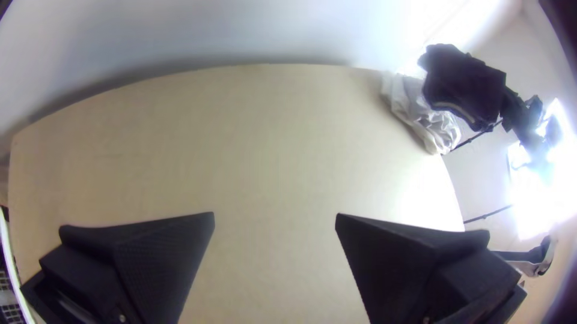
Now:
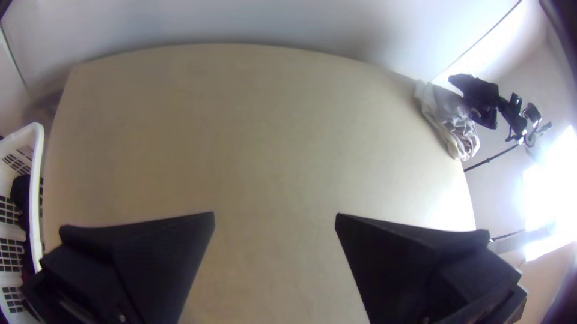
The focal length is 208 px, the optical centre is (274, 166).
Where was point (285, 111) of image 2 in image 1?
[216, 158]
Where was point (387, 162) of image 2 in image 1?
[351, 189]
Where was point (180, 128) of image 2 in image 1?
[108, 203]
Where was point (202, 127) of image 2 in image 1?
[128, 198]
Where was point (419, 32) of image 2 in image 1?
[382, 17]
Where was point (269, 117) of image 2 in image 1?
[198, 171]
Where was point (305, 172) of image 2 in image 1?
[246, 230]
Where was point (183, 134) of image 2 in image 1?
[112, 210]
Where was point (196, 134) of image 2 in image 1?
[124, 207]
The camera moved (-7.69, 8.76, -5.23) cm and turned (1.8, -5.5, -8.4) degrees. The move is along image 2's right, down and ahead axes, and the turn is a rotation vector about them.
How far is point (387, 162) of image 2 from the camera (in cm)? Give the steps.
In image 1: (351, 189)
Lens distortion: too large to triangulate
Depth by eye ≈ 41.4 cm
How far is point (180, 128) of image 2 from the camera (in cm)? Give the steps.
In image 1: (108, 203)
Lens distortion: too large to triangulate
Depth by eye ≈ 30.1 cm
